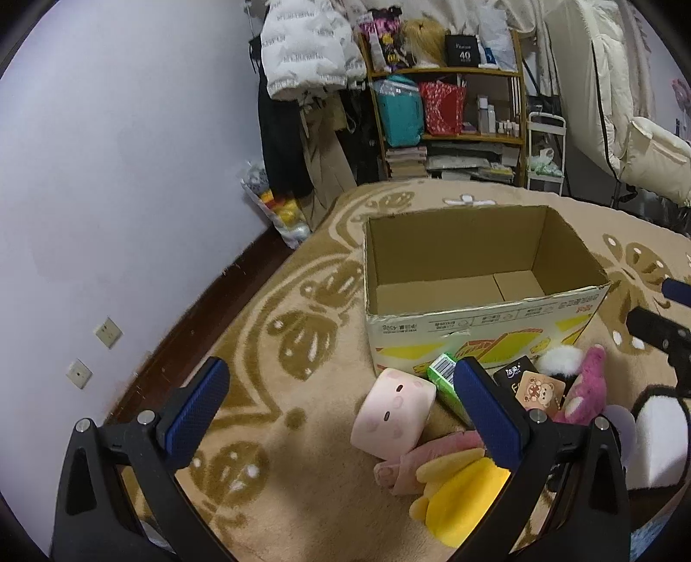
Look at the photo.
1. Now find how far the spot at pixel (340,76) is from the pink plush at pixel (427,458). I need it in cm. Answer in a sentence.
A straight line from the pink plush at pixel (427,458) to the spot at pixel (340,76) would be 103.5 cm long.
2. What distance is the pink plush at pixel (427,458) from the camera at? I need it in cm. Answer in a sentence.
The z-distance from the camera to the pink plush at pixel (427,458) is 15.2 cm.
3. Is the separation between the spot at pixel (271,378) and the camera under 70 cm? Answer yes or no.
Yes
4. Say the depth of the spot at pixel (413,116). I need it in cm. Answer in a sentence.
The spot at pixel (413,116) appears at a camera distance of 95.6 cm.
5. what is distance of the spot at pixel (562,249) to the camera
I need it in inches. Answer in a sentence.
The spot at pixel (562,249) sits 9.3 in from the camera.
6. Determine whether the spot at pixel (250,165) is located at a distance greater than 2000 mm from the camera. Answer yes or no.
No
